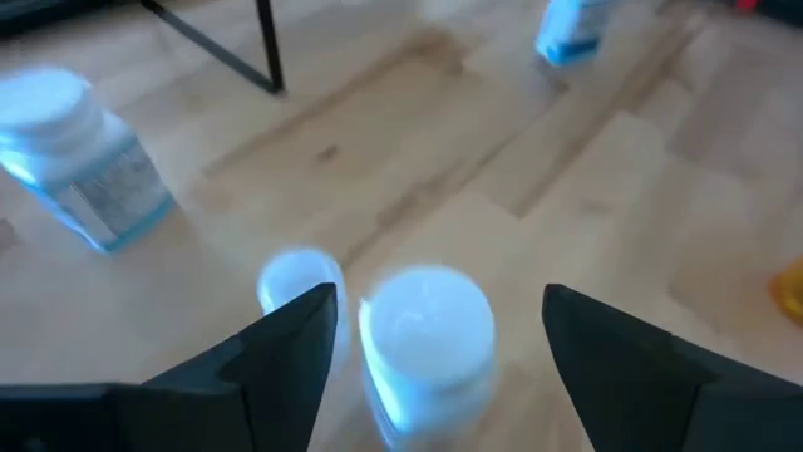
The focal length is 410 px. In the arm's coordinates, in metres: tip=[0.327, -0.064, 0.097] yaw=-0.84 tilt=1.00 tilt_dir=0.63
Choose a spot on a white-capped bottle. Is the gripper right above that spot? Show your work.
White-capped bottle: pixel (424, 338)
Spot straight below the gripper: (430, 325)
Error right in the picture ≈ -0.002 m
Error up in the picture ≈ -0.004 m
Picture right, in the arm's axes = (cos(yaw), sin(yaw)) = (cos(-0.84), sin(-0.84)) = (0.667, -0.745)
Picture up, in the arm's axes = (-sin(yaw), cos(yaw)) = (0.745, 0.667)
Move = error right · picture right + error up · picture up = -0.002 · (0.667, -0.745) + (-0.004) · (0.745, 0.667) = (-0.004, -0.001) m
Goal = tip + move = (0.327, -0.064) + (-0.004, -0.001) = (0.323, -0.065) m
Distance to move = √((-0.004)² + (-0.001)²) = 0.004 m
Lined up (within 0.02 m)? 0.004 < 0.02, so yes
